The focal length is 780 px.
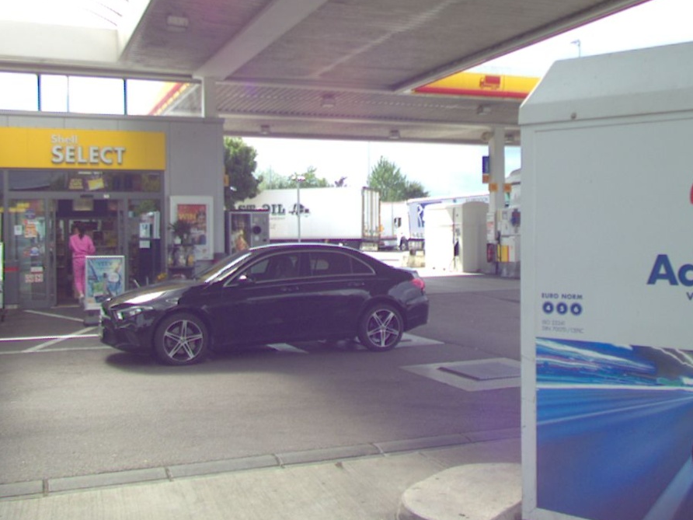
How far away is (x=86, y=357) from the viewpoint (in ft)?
34.0

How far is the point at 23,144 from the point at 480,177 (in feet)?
50.2

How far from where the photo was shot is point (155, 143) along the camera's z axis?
653 inches

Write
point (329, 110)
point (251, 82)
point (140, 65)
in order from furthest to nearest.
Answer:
point (329, 110) → point (251, 82) → point (140, 65)

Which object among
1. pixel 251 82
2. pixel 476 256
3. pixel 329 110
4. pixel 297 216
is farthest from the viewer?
pixel 297 216

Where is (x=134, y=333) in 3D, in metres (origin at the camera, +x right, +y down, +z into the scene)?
(-2.57, 0.86, 9.34)

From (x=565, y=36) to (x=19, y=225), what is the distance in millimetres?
14861

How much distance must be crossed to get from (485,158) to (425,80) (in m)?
9.04

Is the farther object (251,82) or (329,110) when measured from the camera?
(329,110)

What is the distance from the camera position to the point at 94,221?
22.1 m

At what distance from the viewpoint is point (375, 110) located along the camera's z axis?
74.0ft

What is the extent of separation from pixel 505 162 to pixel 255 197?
22.0 m

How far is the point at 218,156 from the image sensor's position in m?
17.2

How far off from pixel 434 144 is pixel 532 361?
71.3 feet

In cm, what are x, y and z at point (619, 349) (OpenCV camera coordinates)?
(369, 117, 1070)

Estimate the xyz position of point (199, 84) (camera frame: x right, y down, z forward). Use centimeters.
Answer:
(-335, -389, 1740)

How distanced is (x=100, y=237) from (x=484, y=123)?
42.3 ft

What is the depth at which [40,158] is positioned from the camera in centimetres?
1572

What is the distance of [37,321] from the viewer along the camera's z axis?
46.4 ft

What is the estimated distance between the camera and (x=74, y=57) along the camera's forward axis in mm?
15376

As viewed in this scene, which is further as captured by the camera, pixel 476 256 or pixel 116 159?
pixel 476 256

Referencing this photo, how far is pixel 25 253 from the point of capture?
1571 cm

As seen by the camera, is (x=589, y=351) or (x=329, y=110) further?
(x=329, y=110)
